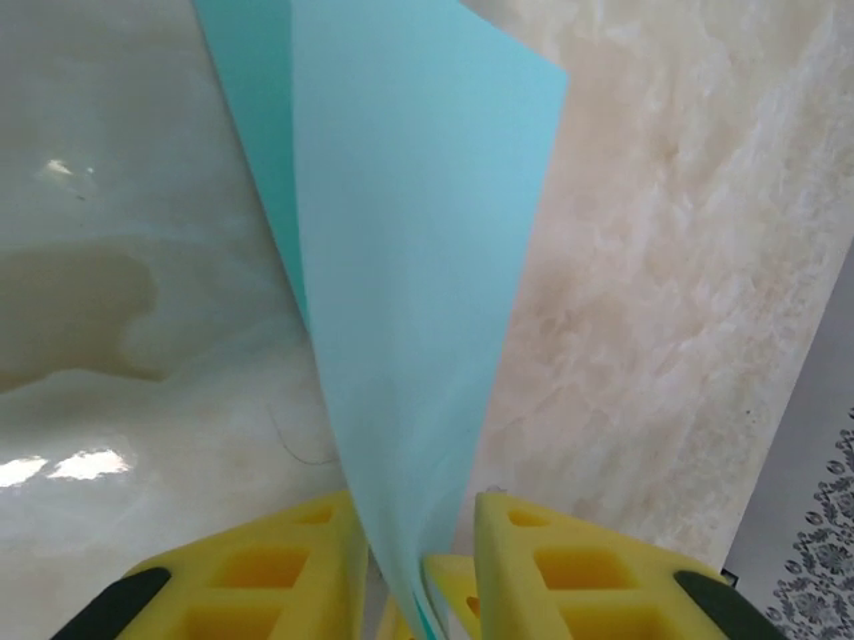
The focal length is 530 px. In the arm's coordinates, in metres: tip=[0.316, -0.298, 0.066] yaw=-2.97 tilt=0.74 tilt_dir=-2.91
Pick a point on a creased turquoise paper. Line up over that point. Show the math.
Creased turquoise paper: pixel (424, 112)
Going straight down, the gripper lands at: (281, 401)
Gap right in the image ≈ 0.040 m
Gap up in the image ≈ 0.065 m
Image right, in the arm's axes = (cos(yaw), sin(yaw)) = (cos(-2.97), sin(-2.97)) = (-0.985, -0.171)
Image up, in the arm's axes = (-sin(yaw), cos(yaw)) = (0.171, -0.985)
Move = gap right · image right + gap up · image up = 0.040 · (-0.985, -0.171) + 0.065 · (0.171, -0.985) = (-0.028, -0.071) m
New position = tip + move = (0.316, -0.298) + (-0.028, -0.071) = (0.288, -0.369) m
Length of the move = √((-0.028)² + (-0.071)²) = 0.076 m
Lined up before moving (within 0.02 m)? 0.076 ≥ 0.02, so no
